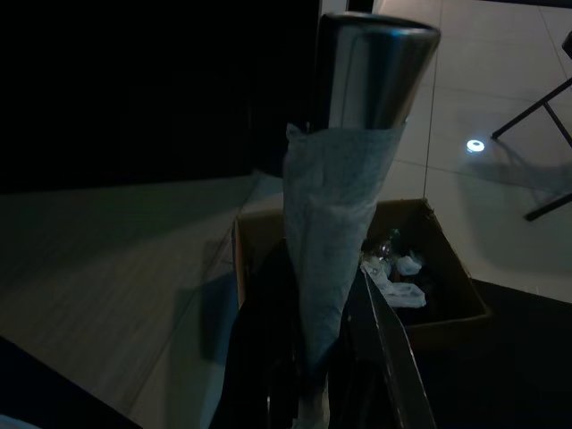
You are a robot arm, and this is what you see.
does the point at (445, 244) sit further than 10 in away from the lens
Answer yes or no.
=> yes
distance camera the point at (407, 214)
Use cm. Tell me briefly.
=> The camera is separated from the point at (407, 214) by 86.3 cm.
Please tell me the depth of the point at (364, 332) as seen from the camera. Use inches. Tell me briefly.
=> The camera is separated from the point at (364, 332) by 2.6 in.
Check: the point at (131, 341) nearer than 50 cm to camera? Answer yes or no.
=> no
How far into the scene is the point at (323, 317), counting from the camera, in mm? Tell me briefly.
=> In this image, the depth of the point at (323, 317) is roughly 66 mm.
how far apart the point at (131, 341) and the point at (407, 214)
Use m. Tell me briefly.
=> Measured point to point, the point at (131, 341) and the point at (407, 214) are 0.716 m apart.
